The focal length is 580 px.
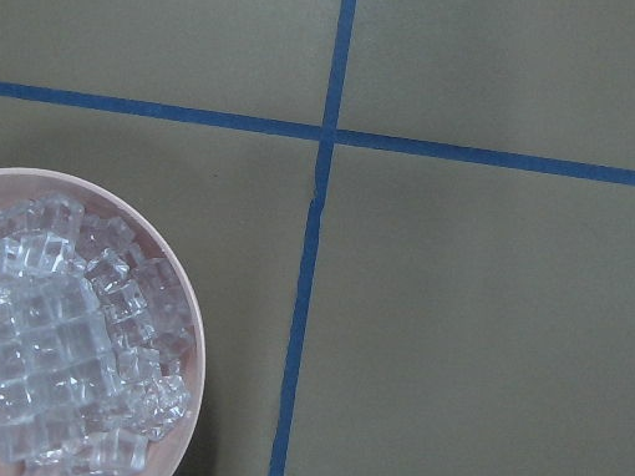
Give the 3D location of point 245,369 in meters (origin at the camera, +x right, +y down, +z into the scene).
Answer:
(-0.048, 0.088, 0.389)

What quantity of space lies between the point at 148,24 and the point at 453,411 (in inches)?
13.27

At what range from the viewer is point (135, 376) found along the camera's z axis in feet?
1.105

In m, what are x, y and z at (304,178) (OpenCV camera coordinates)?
(-0.009, -0.041, 0.393)

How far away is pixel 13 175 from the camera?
0.978 ft

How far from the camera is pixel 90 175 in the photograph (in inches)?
15.48

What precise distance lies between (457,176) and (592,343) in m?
0.141

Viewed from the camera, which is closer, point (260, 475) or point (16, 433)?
point (16, 433)

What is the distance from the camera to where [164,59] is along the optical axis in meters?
0.395

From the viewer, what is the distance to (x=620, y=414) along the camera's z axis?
0.389 meters

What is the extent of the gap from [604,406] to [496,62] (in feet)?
0.788

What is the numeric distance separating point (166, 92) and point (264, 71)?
0.070m

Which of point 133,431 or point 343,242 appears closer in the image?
point 133,431

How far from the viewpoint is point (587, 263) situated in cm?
39.1

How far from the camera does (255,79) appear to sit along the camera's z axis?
394mm

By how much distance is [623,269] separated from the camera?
391 millimetres

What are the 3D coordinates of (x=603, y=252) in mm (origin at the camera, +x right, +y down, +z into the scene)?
(191, 9, 391)

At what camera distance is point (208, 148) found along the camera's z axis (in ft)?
1.290

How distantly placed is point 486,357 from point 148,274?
0.226 m

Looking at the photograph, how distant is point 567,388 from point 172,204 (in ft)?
0.954
